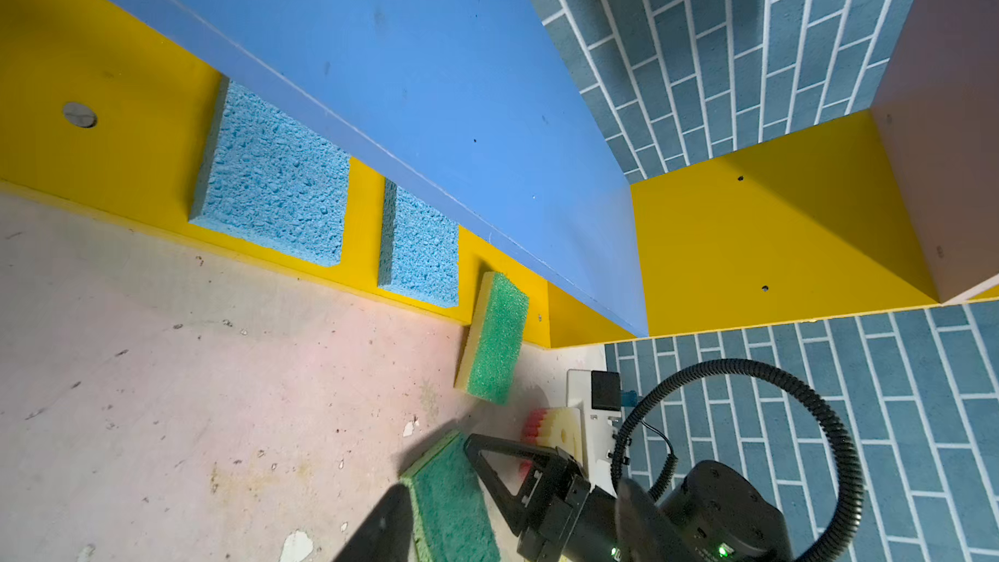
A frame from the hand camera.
The along-axis distance from the fingertips to the green-backed sponge near (500,311) works out to 0.268 meters.
Aligning the claw with the light blue sponge near (275,173) in the gripper's frame takes 0.133 meters left and 0.046 meters up.
Along where the gripper points, the separation between its tips and the light blue sponge near (275,173) is 0.157 meters.
Taken left-right from the claw, the green-backed sponge near (500,311) is located 0.006 meters left.
